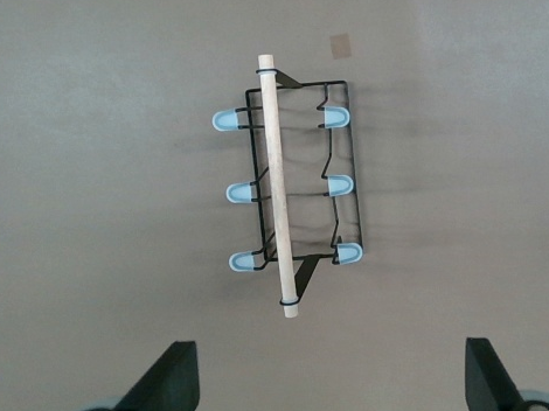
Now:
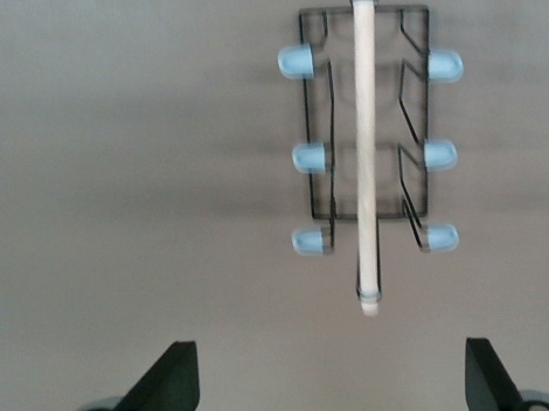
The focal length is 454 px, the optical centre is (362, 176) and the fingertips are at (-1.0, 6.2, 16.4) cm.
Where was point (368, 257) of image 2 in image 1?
[286, 269]
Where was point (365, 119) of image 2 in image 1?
[272, 157]
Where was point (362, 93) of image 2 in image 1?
[269, 137]
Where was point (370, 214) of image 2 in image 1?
[284, 232]
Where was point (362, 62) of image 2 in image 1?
[268, 114]
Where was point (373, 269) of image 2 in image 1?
[291, 279]
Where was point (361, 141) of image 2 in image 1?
[271, 174]
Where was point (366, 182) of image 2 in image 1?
[277, 205]
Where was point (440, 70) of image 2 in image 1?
[334, 120]
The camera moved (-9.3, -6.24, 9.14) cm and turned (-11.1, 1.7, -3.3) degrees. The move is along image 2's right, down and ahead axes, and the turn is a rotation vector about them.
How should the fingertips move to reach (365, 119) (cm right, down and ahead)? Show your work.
Same point in image 1: (272, 157)
Lens distortion: small
With the camera's turn undone = (272, 157) rotated by (11.1, -1.7, 3.3) degrees = (259, 61)
Shift in x = 259 - 365 = -106 px
Pixels from centre = 259 - 362 = -103 px
Depth = (focal length * move right - pixels from centre * move ahead) / shift = (454 * (-9.3) - (-103) * 9.14) / (-106) = (-4222.2 - (-941.42)) / (-106) = -3280.78 / (-106) = 31.0 cm
Right of the camera = (x - centre x) * depth / focal length = (365 - 362) * 31.0 / 454 = 0.2 cm
Down from the camera = (y - centre y) * depth / focal length = (119 - 176) * 31.0 / 454 = -3.9 cm
Offset = (right, down, depth) - fingertips = (0.2, -3.9, 31.0) - (-1.0, 6.2, 16.4) = (1.2, -10.1, 14.6) cm
Between the fingers? no
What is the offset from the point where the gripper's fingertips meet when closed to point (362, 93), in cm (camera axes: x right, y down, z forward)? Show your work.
Same point in image 1: (269, 137)
Lens distortion: small
With the camera's turn undone = (269, 137) rotated by (11.1, -1.7, 3.3) degrees = (256, 39)
Shift in x = 256 - 362 = -106 px
Pixels from centre = 256 - 362 = -106 px
Depth = (focal length * move right - pixels from centre * move ahead) / shift = (454 * (-9.3) - (-106) * 9.14) / (-106) = (-4222.2 - (-968.84)) / (-106) = -3253.36 / (-106) = 30.7 cm
Right of the camera = (x - centre x) * depth / focal length = (362 - 362) * 30.7 / 454 = 0.0 cm
Down from the camera = (y - centre y) * depth / focal length = (93 - 176) * 30.7 / 454 = -5.6 cm
Offset = (right, down, depth) - fingertips = (0.0, -5.6, 30.7) - (-1.0, 6.2, 16.4) = (1.0, -11.8, 14.3) cm
Between the fingers? no
